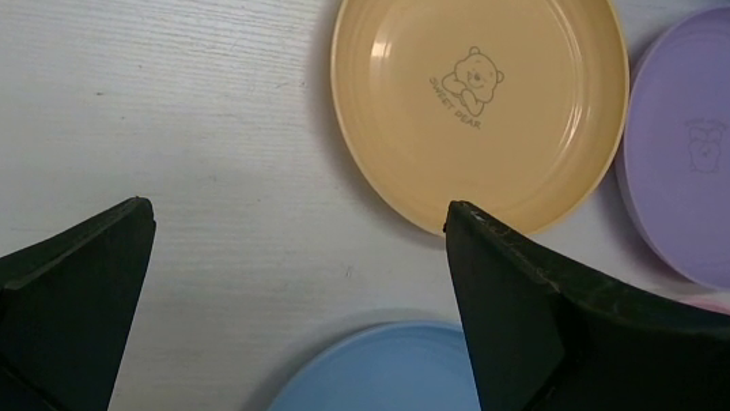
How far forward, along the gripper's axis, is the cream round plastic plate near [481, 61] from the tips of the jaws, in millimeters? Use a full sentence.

Depth-wise, along the approach, the cream round plastic plate near [481, 61] lies in front of the fingers by 175 millimeters.

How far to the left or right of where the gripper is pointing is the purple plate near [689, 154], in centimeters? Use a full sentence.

The lateral offset of the purple plate near [689, 154] from the gripper fingertips is 27.4 centimeters right.

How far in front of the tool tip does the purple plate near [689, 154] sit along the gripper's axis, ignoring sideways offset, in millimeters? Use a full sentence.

To be level with the purple plate near [689, 154], the gripper must still advance 160 millimeters.

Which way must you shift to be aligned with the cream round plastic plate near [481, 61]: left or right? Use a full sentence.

Relative to my fingers, the cream round plastic plate near [481, 61] is on my right.

